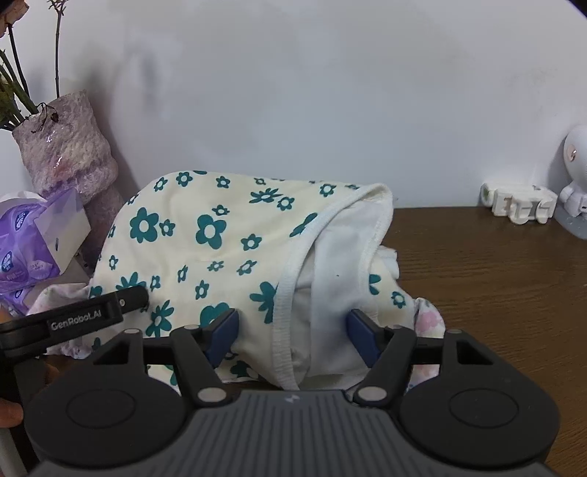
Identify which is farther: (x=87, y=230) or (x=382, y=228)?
(x=87, y=230)

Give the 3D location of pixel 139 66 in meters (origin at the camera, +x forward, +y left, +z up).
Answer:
(0.251, 0.196, 0.230)

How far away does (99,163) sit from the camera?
0.946ft

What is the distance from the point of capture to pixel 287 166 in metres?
0.321

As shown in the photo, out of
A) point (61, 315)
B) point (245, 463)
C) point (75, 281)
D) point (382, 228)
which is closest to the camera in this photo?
point (245, 463)

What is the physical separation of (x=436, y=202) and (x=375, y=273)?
19.4cm

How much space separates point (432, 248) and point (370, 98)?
0.555 feet

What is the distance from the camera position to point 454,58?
0.201 meters

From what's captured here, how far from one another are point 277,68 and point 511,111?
0.278m

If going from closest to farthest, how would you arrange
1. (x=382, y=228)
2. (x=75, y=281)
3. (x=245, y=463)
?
(x=245, y=463), (x=382, y=228), (x=75, y=281)

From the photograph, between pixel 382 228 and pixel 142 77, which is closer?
pixel 382 228

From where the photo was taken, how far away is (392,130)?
27.0 centimetres

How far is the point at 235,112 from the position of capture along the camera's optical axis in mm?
285

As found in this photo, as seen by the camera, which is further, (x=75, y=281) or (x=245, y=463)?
(x=75, y=281)

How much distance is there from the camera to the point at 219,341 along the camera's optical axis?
11.1cm

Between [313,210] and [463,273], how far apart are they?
0.147 m

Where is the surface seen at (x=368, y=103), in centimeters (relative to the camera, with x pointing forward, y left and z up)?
(25.7, -8.0, 15.4)

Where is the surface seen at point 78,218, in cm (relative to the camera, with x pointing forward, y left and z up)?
(25.3, 25.7, 3.6)

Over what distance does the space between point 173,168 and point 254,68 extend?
17.8cm

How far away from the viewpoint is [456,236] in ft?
0.819

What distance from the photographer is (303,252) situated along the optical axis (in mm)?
179

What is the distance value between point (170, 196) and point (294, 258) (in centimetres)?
12.5

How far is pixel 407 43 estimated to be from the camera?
0.205 m
